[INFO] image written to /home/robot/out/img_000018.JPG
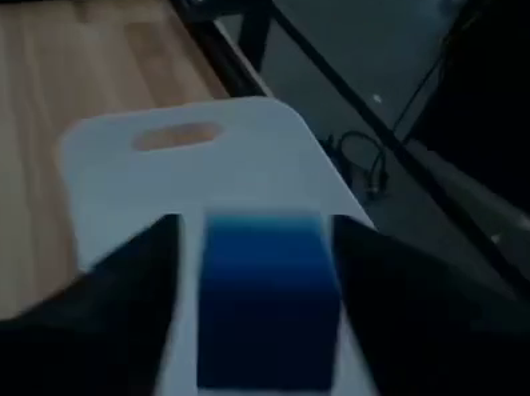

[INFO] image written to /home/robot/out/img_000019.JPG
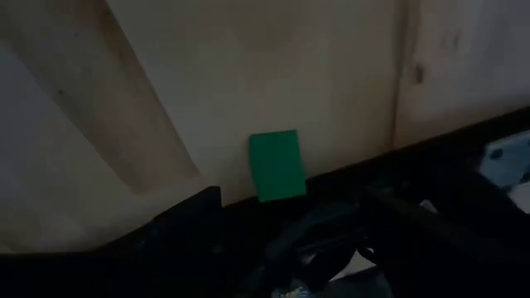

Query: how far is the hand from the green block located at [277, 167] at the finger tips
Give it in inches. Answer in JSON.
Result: {"result_in": 2.3}
